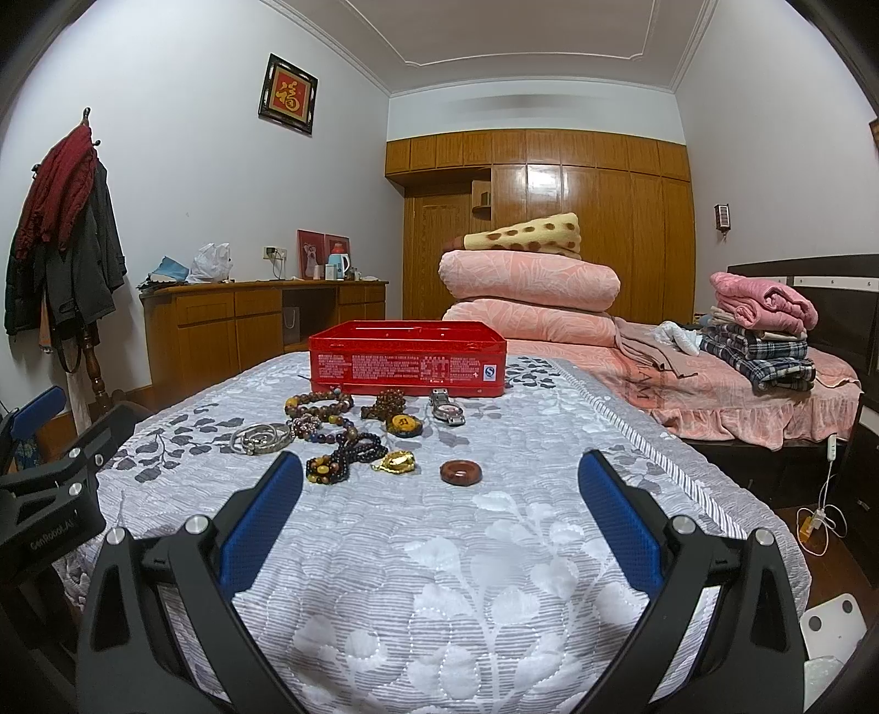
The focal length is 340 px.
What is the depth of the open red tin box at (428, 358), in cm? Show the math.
Real size ≈ 23.9 cm
Edges: (309, 356), (505, 360)
Size in the image = √((505 - 309)² + (360 - 356)²) = 196 px
Depth = focal length · real size / size in the image = 340 · 23.9 / 196 = 41.5 cm
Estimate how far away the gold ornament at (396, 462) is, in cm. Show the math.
Real size ≈ 3.2 cm
Edges: (373, 469), (415, 458)
Size in the image = √((415 - 373)² + (469 - 458)²) = 43 px
Depth = focal length · real size / size in the image = 340 · 3.2 / 43 = 25.3 cm
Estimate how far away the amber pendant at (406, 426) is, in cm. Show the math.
Real size ≈ 3.3 cm
Edges: (387, 422), (422, 430)
Size in the image = √((422 - 387)² + (430 - 422)²) = 36 px
Depth = focal length · real size / size in the image = 340 · 3.3 / 36 = 31.2 cm
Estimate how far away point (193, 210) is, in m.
1.550
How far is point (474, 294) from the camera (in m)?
1.200
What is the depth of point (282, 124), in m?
2.045
